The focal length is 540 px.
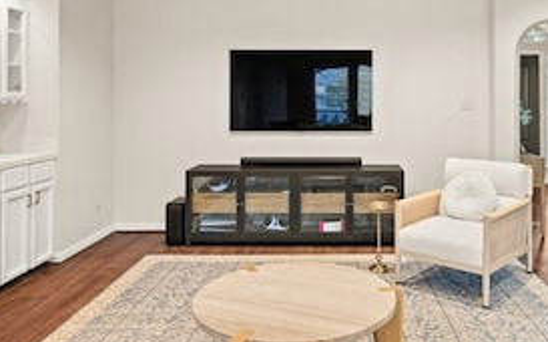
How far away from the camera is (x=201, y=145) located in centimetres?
556

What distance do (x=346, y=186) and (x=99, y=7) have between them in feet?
9.51

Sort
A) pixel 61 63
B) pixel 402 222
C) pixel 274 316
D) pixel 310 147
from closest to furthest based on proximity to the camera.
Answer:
pixel 274 316 < pixel 402 222 < pixel 61 63 < pixel 310 147

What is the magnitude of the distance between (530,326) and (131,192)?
155 inches

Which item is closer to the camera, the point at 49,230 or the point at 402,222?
the point at 402,222

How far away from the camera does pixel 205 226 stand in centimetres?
522

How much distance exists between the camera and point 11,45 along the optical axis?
14.6ft

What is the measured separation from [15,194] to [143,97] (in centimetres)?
175

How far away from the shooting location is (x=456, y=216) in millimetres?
4008

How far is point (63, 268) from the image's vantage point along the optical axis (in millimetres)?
4661

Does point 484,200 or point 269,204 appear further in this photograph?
point 269,204

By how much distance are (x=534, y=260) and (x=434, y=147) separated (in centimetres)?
142

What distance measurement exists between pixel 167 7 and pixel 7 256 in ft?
8.76

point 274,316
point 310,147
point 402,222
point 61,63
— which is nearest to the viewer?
point 274,316

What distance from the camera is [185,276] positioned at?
4.32 m

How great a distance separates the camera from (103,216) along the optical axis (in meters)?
5.52

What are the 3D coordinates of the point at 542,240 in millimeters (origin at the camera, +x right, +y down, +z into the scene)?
(2562, 644, 4956)

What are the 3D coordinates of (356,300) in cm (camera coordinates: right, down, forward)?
(41, 61, 267)

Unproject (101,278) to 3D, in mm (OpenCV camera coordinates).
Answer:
(-1260, 764, 4370)

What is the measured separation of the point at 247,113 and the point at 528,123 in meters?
4.97

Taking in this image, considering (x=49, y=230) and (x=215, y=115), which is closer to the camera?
(x=49, y=230)

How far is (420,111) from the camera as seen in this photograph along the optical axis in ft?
17.3

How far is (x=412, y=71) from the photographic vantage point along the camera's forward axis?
5206mm
